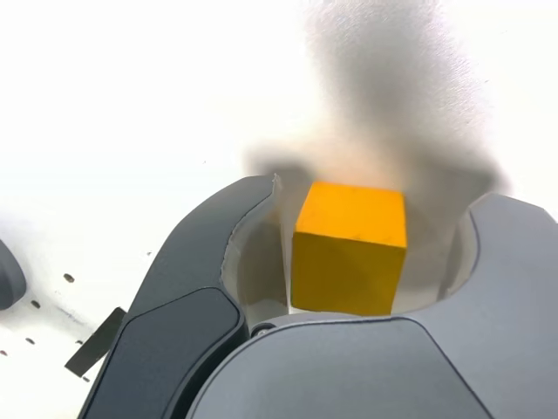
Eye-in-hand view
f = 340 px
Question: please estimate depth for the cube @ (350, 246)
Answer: 119 millimetres

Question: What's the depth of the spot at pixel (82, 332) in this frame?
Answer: 289 millimetres

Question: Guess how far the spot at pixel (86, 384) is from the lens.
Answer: 342 millimetres

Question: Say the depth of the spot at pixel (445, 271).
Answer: 161 millimetres

